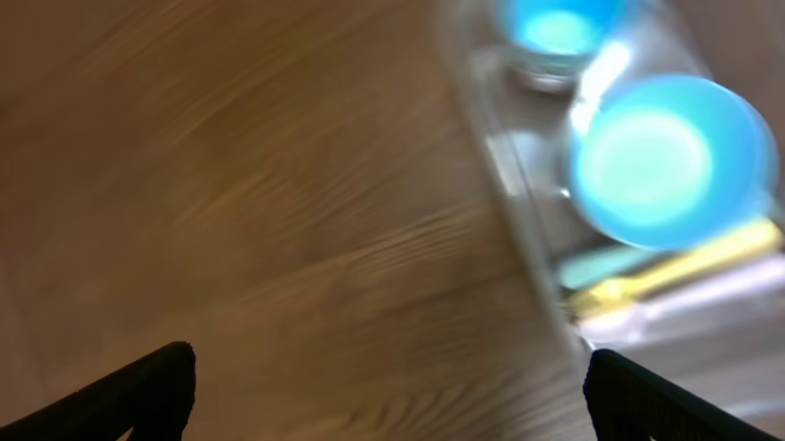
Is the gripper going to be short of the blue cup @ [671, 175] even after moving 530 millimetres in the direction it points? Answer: No.
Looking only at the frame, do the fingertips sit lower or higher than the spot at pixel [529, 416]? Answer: Higher.
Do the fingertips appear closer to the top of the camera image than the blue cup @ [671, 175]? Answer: No.
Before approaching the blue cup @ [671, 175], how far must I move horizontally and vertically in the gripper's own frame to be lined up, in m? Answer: Right 0.22 metres / down 0.03 metres.
